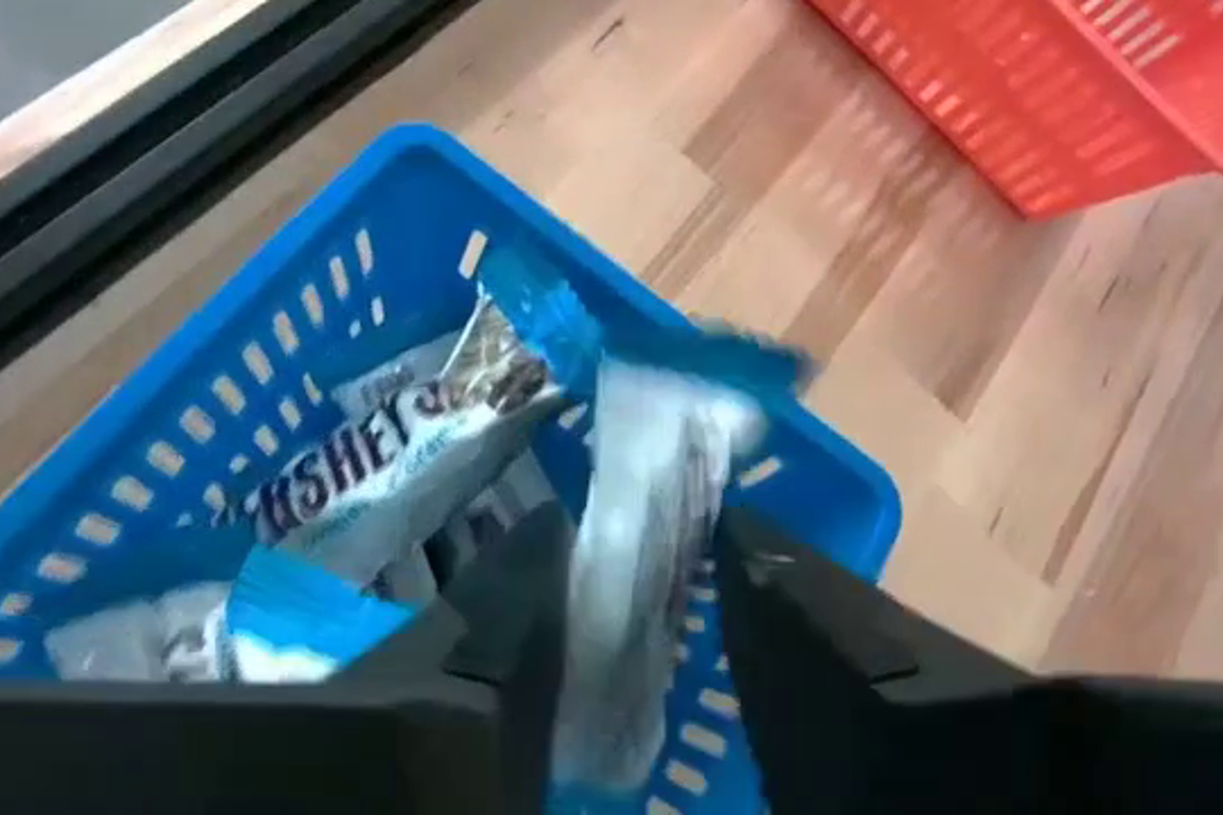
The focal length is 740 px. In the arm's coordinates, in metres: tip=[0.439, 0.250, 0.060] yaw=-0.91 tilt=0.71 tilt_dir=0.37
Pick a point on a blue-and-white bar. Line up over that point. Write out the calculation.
Blue-and-white bar: pixel (637, 510)
Going straight down, the gripper lands at: (649, 541)
Offset right in the picture ≈ -0.003 m
Offset up in the picture ≈ 0.004 m
Picture right, in the arm's axes = (cos(yaw), sin(yaw)) = (cos(-0.91), sin(-0.91)) = (0.614, -0.790)
Picture up, in the arm's axes = (-sin(yaw), cos(yaw)) = (0.790, 0.614)
Move = offset right × picture right + offset up × picture up = -0.003 × (0.614, -0.790) + 0.004 × (0.790, 0.614) = (0.001, 0.005) m
Goal = tip + move = (0.439, 0.250) + (0.001, 0.005) = (0.440, 0.255) m
Length of the move = √(0.001² + 0.005²) = 0.005 m
Lined up already (within 0.02 m)? 0.005 < 0.02, so yes
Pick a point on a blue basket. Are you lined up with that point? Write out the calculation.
Blue basket: pixel (193, 431)
Going straight down, the gripper lands at: (649, 541)
Offset right in the picture ≈ -0.070 m
Offset up in the picture ≈ 0.019 m
Picture right, in the arm's axes = (cos(yaw), sin(yaw)) = (cos(-0.91), sin(-0.91)) = (0.614, -0.790)
Picture up, in the arm's axes = (-sin(yaw), cos(yaw)) = (0.790, 0.614)
Move = offset right × picture right + offset up × picture up = -0.070 × (0.614, -0.790) + 0.019 × (0.790, 0.614) = (-0.028, 0.067) m
Goal = tip + move = (0.439, 0.250) + (-0.028, 0.067) = (0.411, 0.317) m
Length of the move = √((-0.028)² + 0.067²) = 0.073 m
Lined up (within 0.02 m)? 0.073 ≥ 0.02, so no
